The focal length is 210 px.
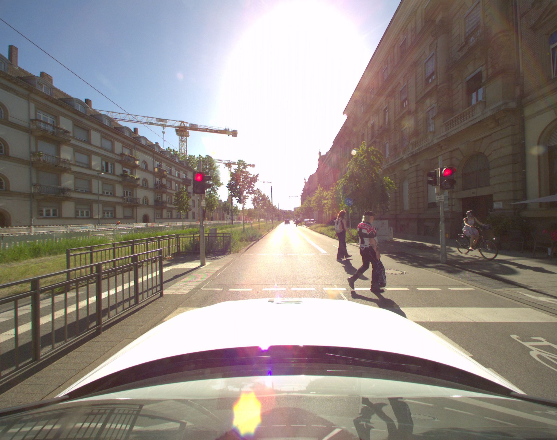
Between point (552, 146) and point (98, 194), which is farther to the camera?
point (98, 194)

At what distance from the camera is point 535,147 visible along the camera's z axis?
8749 millimetres

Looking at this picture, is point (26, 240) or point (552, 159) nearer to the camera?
point (552, 159)

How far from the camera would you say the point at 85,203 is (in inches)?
1029

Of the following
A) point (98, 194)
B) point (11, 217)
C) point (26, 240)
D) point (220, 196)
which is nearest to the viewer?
point (26, 240)

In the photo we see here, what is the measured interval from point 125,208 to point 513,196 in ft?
138

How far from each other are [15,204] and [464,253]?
3403 centimetres

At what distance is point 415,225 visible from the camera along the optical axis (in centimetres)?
1665

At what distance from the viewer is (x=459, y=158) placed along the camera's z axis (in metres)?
12.5

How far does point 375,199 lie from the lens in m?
14.7

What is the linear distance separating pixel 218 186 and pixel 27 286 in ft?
206

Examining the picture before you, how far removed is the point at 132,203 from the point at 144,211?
4.19 m

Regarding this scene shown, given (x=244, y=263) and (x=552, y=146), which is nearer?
(x=244, y=263)

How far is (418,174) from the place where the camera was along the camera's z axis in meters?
16.4

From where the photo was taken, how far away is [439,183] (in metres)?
14.2

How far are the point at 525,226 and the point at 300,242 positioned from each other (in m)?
10.8

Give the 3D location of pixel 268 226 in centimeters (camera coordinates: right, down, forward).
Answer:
(-221, 118, 3199)

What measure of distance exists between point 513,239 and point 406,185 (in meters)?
10.7

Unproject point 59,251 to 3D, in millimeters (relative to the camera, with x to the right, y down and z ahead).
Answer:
(-12017, 1765, 11252)

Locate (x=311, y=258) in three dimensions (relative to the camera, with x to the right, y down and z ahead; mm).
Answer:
(1169, 1561, 8307)

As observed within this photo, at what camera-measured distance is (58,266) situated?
7.51 meters

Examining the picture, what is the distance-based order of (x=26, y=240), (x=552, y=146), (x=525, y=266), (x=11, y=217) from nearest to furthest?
(x=525, y=266)
(x=552, y=146)
(x=26, y=240)
(x=11, y=217)

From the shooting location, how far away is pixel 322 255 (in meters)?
8.84
